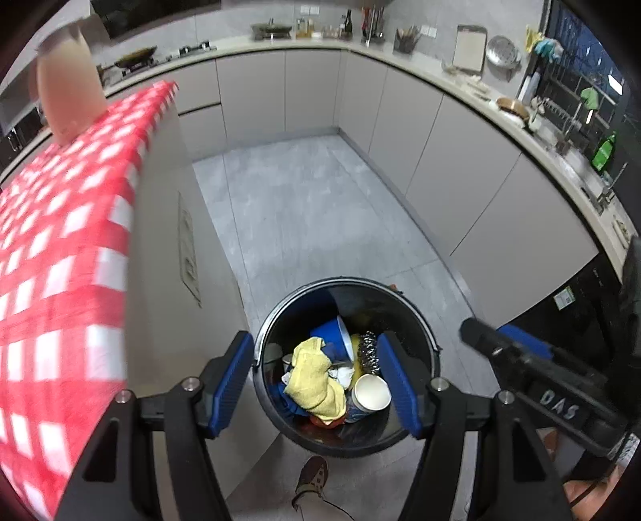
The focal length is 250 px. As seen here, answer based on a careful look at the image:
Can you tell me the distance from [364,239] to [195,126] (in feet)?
4.421

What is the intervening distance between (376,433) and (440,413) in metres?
0.276

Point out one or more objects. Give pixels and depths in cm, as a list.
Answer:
- black trash bin [421, 333]: 32.3 cm

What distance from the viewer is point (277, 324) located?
1.034ft

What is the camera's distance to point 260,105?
1.365 metres

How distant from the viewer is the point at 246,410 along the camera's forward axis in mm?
360

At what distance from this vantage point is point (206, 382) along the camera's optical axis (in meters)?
0.074

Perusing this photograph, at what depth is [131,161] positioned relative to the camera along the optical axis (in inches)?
7.08

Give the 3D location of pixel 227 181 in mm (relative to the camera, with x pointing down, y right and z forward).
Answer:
(-590, -554, 1442)

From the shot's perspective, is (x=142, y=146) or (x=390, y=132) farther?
(x=390, y=132)

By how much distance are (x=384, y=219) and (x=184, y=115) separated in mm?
1453

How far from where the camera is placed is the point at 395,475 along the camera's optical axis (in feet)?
2.250

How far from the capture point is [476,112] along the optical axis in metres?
0.630

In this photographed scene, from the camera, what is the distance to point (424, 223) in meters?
1.241

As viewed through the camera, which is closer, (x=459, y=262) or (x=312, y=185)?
(x=459, y=262)

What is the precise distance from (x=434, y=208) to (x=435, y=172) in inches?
7.48

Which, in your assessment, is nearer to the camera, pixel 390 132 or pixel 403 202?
pixel 390 132

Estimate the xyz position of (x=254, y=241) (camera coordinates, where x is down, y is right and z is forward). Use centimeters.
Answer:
(-15.9, -29.3, 121.3)
